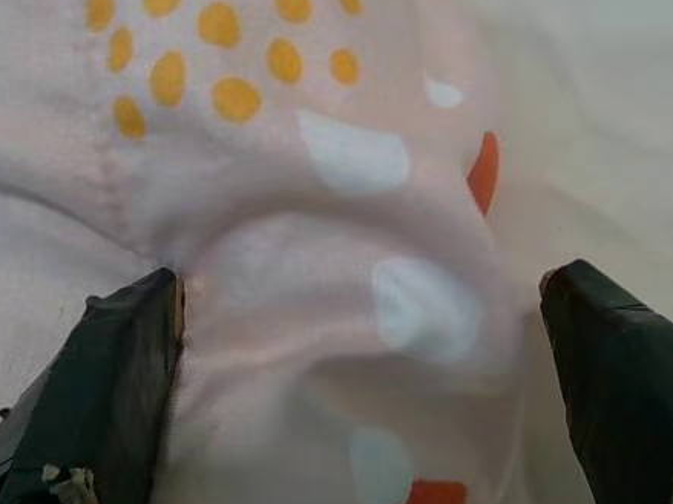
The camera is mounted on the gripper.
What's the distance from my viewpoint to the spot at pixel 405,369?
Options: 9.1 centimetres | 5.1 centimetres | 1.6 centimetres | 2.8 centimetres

9.1 centimetres

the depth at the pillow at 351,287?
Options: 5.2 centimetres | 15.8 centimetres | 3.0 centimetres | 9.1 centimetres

9.1 centimetres

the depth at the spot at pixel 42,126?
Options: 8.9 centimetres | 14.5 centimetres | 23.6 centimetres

8.9 centimetres

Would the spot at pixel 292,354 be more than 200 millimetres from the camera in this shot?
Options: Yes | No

No

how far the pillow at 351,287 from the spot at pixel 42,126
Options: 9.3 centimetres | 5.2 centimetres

5.2 centimetres

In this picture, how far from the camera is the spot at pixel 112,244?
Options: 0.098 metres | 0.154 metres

0.098 metres

